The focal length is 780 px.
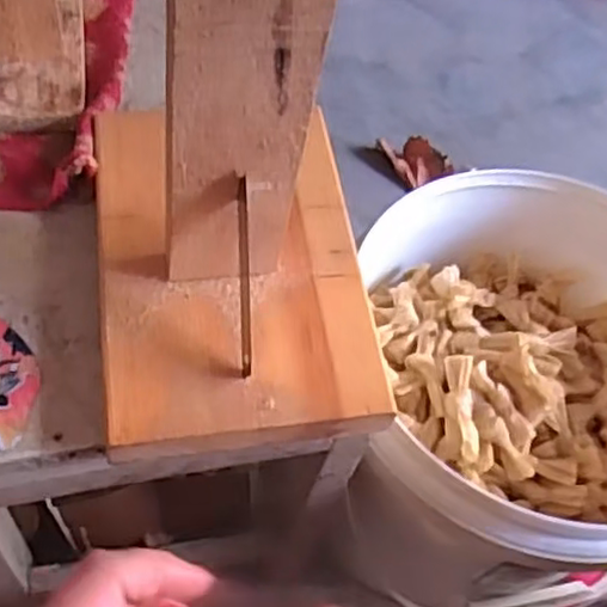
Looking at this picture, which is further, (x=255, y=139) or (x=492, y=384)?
(x=492, y=384)

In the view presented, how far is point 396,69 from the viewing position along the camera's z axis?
1.18 meters

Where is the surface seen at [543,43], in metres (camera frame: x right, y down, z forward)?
(0.374, -0.408, 1.248)

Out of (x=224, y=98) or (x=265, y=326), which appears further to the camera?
(x=265, y=326)

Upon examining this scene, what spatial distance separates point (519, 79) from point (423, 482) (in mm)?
838

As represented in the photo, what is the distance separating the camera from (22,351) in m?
0.40

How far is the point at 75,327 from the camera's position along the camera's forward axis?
0.41 meters

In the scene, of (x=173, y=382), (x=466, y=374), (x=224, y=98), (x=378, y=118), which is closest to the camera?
(x=224, y=98)

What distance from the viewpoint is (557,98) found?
3.807ft

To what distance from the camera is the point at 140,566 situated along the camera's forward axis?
26.6 cm

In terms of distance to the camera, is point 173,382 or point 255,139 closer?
point 255,139

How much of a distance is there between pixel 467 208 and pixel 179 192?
0.37 metres

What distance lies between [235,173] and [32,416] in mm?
160

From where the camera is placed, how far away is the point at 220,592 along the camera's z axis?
72.1 cm

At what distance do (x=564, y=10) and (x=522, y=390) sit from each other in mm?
936

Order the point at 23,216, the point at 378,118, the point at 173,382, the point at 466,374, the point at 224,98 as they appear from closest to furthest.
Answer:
1. the point at 224,98
2. the point at 173,382
3. the point at 23,216
4. the point at 466,374
5. the point at 378,118

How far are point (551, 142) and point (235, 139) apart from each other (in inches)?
36.27

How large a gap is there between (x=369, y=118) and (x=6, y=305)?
0.78 metres

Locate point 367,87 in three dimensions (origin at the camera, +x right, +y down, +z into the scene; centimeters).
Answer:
(9.5, -32.5, 117.8)

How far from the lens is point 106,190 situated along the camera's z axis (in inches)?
16.82

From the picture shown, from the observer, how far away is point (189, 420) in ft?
1.21

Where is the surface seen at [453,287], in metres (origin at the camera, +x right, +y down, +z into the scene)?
(0.120, -0.013, 0.644)

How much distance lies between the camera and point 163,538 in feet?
2.03
